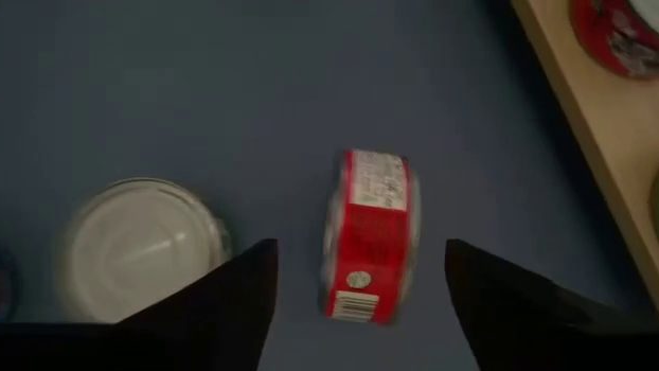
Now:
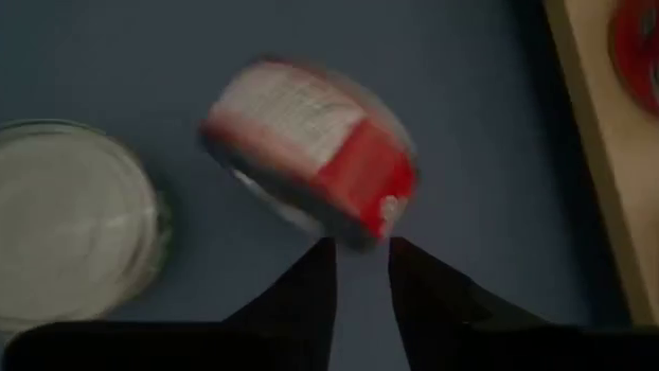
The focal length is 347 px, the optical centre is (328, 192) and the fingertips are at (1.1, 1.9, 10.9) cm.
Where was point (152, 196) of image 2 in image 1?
[214, 224]
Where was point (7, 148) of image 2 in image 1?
[111, 203]
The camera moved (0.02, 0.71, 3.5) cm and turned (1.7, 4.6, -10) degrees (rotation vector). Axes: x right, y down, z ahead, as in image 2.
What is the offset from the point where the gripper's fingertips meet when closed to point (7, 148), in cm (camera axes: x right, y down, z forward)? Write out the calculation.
Match in image 1: (111, 203)
Lens distortion: small
Corrected for the turn = (111, 203) rotated by (-1.7, -4.6, 10) degrees = (71, 172)
Parallax in x = 71 − 7 = 64 px
Pixels from centre = 71 − 328 = -257 px
Depth = (focal length × move right − pixels from centre × move ahead) / parallax = (347 × 0.02 − (-257) × 3.5) / 64 = (6.94 − (-899.5)) / 64 = 906.44 / 64 = 14.2 cm
Right of the camera ≈ -13.3 cm
Down from the camera ≈ -1.8 cm
From the fingertips = (right, down, depth) − fingertips = (-13.3, -1.8, 14.2) − (1.1, 1.9, 10.9) = (-14.4, -3.7, 3.3) cm
Would closing now pinch that exact spot? no
